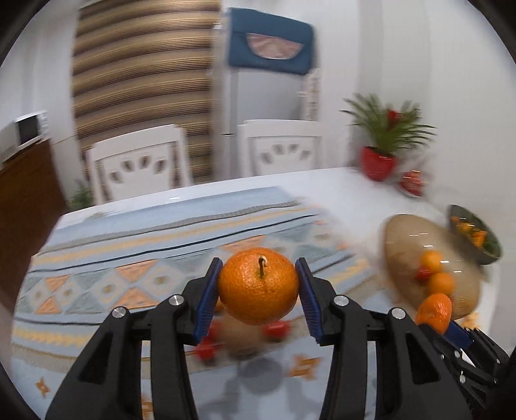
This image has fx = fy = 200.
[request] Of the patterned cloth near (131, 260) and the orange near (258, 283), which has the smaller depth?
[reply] The orange is the nearer one.
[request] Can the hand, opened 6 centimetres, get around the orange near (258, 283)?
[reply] yes
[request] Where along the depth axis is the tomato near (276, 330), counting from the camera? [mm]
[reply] About 209 millimetres from the camera.
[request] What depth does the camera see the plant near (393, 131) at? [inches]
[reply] Approximately 22 inches.
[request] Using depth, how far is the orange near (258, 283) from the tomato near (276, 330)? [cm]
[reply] Just about 16 centimetres.
